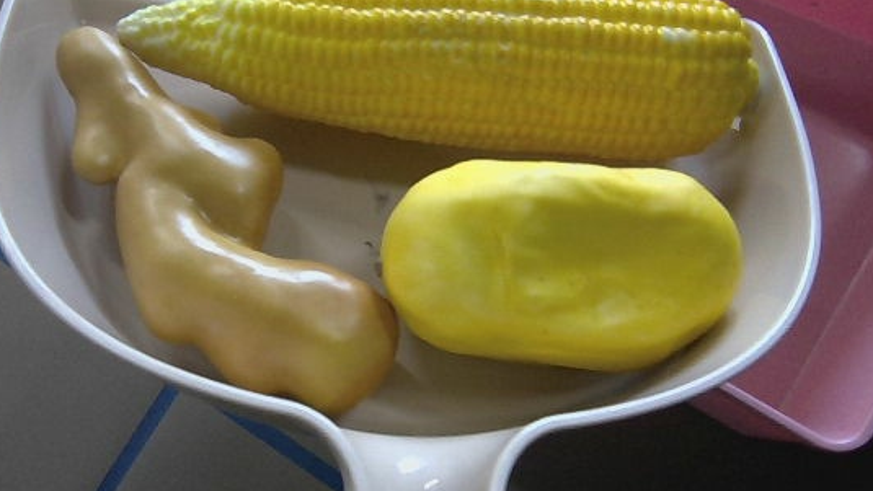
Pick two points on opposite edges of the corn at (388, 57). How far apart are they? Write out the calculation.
Actual span ≈ 17.8 cm
Opposite edges: (123, 41), (755, 81)
Apparent span = √((755 − 123)² + (81 − 41)²) = 633 px
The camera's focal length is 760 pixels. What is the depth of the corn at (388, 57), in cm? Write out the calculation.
Depth = focal length × actual span ÷ apparent span = 760 × 17.8 ÷ 633 = 21.4 cm
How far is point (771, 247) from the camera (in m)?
0.205
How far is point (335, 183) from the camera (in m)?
0.233
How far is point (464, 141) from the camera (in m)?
0.219
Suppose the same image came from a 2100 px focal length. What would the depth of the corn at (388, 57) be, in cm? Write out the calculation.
Depth = focal length × actual span ÷ apparent span = 2100 × 17.8 ÷ 633 = 59.1 cm
